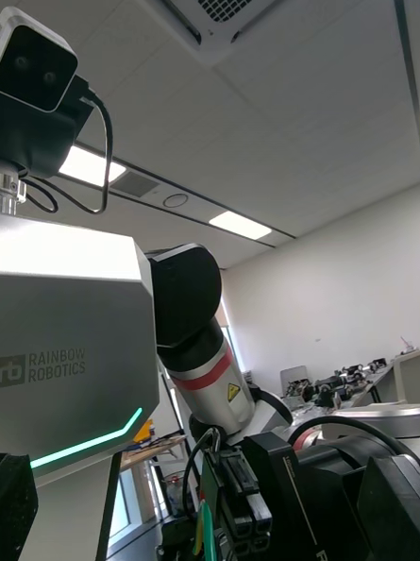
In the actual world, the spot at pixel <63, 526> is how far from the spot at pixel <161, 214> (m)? Going straight from the spot at pixel <63, 526> to the spot at pixel <161, 214> covers 3.42 m.
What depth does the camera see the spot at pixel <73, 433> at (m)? The camera is separated from the spot at pixel <73, 433> by 0.22 m.
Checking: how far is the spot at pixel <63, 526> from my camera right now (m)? The spot at pixel <63, 526> appears at a camera distance of 0.23 m.
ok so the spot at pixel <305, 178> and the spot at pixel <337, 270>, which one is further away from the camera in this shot Of the spot at pixel <305, 178> and the spot at pixel <337, 270>, the more distant from the viewpoint is the spot at pixel <337, 270>.
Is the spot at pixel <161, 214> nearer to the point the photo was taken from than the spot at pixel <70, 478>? No
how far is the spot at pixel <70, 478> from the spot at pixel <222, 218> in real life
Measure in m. The distance separating the spot at pixel <222, 218> and the spot at pixel <70, 478> is roughly 3.83 m.
